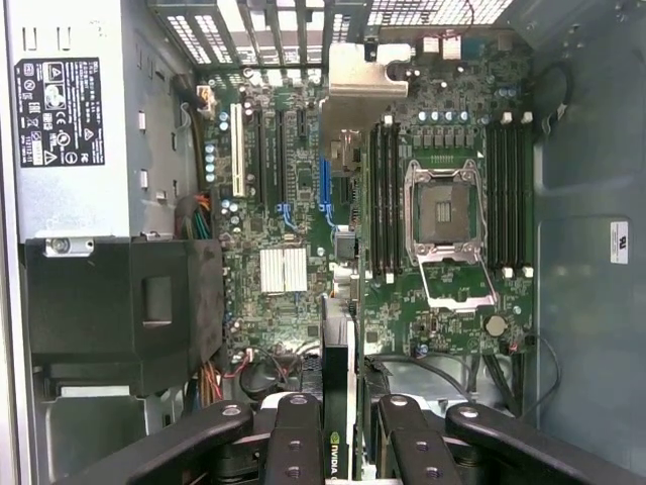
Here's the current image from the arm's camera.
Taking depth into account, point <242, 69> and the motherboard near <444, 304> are 288 millimeters apart.
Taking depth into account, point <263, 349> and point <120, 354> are 165 millimeters apart.
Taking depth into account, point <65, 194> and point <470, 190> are 338 millimeters apart.
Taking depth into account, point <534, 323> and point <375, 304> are 161 millimeters apart.
